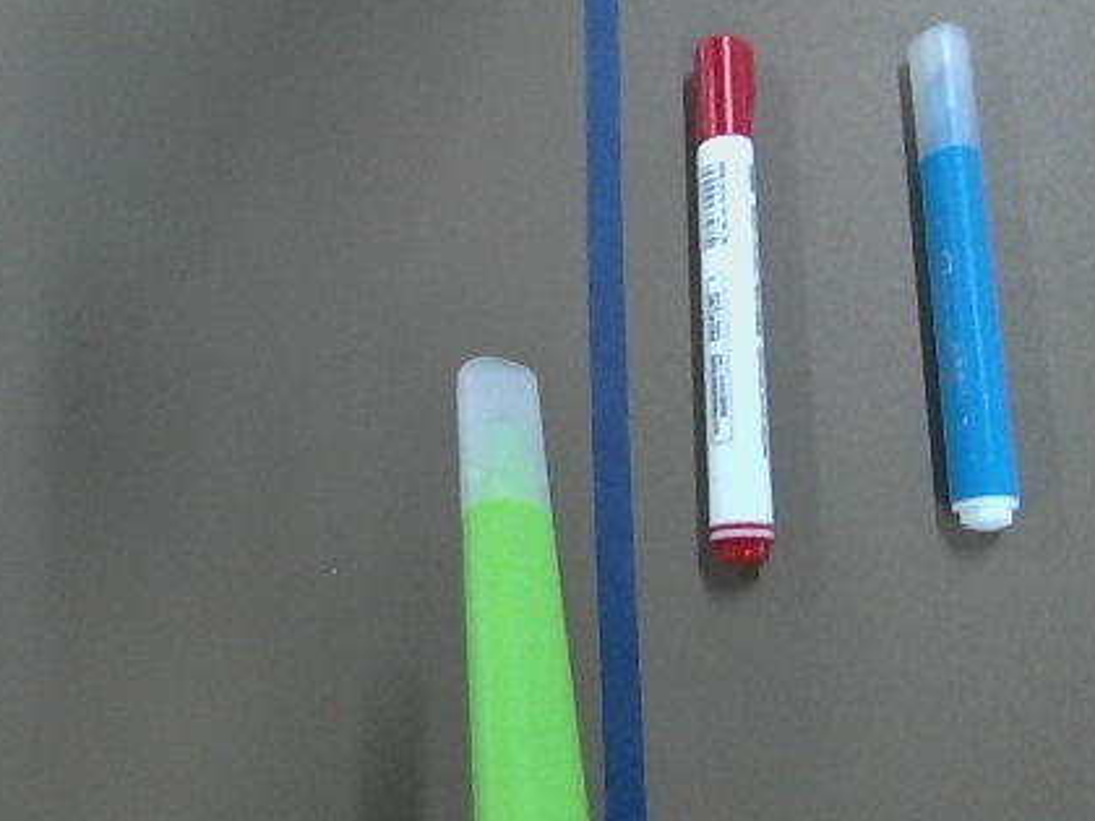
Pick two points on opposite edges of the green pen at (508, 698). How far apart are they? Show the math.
Real size ≈ 1.5 cm
Edges: (470, 702), (572, 693)
Size in the image = √((572 − 470)² + (702 − 693)²) = 102 px
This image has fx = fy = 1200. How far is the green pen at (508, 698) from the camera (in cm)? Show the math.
Distance from the camera = focal length × real size ÷ size in the image = 1200 × 1.5 ÷ 102 = 17.6 cm
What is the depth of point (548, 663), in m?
0.18
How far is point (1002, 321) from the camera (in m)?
0.31
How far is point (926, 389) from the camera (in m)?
0.31
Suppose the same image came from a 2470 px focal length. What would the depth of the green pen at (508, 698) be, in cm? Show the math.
Distance from the camera = focal length × real size ÷ size in the image = 2470 × 1.5 ÷ 102 = 36.3 cm
